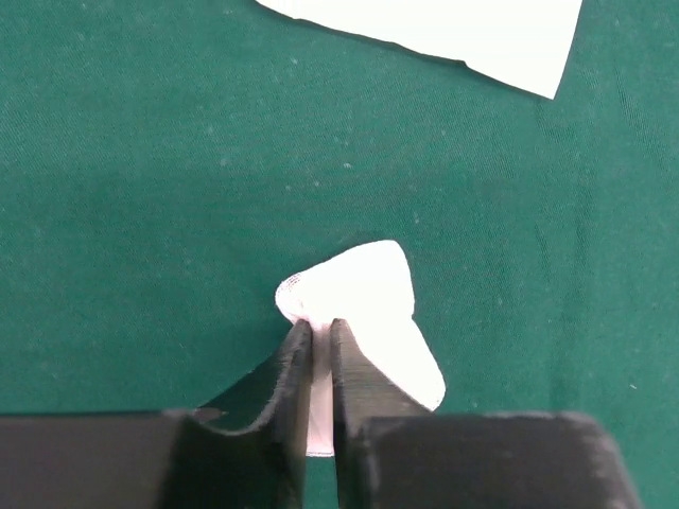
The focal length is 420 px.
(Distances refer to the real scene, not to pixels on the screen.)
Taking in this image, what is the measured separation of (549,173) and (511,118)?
26mm

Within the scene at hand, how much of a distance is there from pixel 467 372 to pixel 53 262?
154mm

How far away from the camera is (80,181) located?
13.1 centimetres

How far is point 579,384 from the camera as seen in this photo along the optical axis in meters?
0.18

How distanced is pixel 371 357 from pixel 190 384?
66mm

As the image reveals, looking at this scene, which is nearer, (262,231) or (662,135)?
(262,231)

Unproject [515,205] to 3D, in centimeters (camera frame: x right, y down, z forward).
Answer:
(6.5, -2.0, 15.8)

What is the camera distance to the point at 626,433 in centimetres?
18.4

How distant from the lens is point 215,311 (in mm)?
144

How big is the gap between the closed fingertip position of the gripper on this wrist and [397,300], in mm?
29

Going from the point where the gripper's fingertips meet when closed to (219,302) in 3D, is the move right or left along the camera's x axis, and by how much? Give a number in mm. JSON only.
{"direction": "left", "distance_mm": 36}

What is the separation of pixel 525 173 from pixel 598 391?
102 mm

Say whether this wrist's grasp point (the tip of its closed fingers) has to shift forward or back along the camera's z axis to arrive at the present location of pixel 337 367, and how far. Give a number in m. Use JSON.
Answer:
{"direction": "back", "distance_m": 0.050}

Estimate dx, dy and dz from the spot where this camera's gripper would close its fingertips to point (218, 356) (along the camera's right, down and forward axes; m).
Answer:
(-0.038, 0.011, -0.001)

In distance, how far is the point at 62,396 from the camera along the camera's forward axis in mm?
140

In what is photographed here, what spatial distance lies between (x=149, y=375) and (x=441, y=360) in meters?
0.11

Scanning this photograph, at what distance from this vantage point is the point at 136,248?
0.14m

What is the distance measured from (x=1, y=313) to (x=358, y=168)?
0.416ft

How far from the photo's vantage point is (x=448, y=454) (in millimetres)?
32

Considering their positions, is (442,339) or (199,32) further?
(442,339)

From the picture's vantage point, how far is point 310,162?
142 millimetres

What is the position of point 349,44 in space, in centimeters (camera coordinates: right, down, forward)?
(0.1, -7.2, 13.8)

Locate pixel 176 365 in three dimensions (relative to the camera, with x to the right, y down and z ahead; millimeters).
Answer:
(-60, 38, 145)

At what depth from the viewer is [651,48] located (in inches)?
6.21
